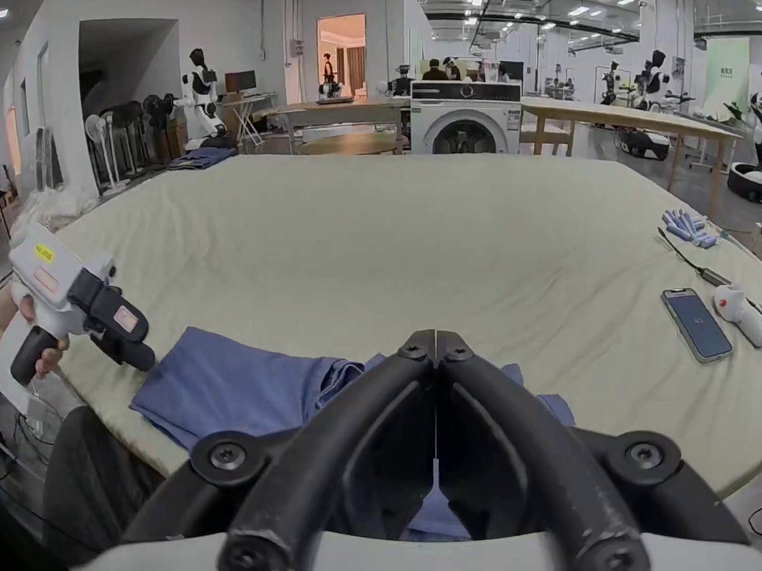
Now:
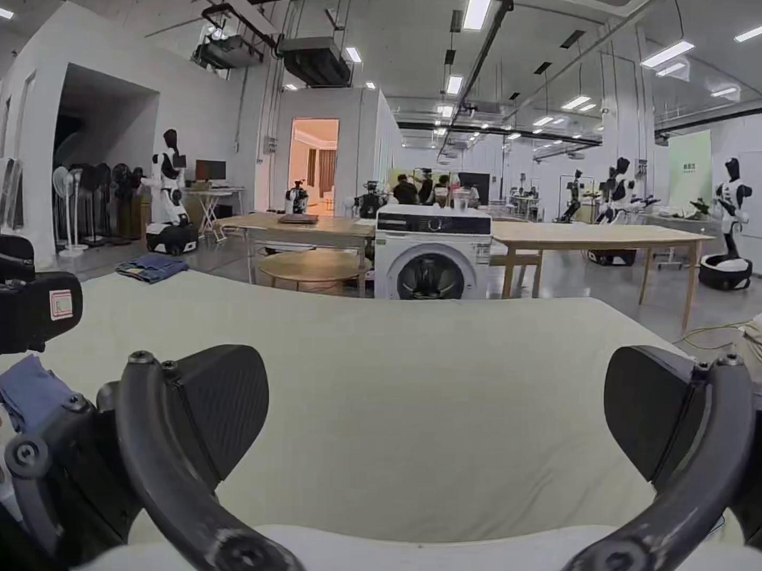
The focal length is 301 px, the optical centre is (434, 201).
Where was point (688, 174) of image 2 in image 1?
[725, 79]
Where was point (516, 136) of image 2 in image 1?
[551, 26]
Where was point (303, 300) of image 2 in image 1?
[343, 159]
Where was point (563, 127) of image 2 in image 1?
[600, 20]
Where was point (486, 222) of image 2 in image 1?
[516, 90]
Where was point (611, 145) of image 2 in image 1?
[649, 41]
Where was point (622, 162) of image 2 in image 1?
[658, 55]
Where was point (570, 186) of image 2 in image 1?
[606, 77]
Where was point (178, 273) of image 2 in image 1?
[227, 158]
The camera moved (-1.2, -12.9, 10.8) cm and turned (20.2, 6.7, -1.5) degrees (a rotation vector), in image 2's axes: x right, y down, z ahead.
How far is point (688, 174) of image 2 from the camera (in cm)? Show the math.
Match in image 1: (725, 79)
Lens distortion: too large to triangulate
Depth by eye ≈ 368.5 cm
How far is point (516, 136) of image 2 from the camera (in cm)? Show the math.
Match in image 1: (551, 26)
Lens distortion: too large to triangulate
Depth by eye ≈ 744.3 cm
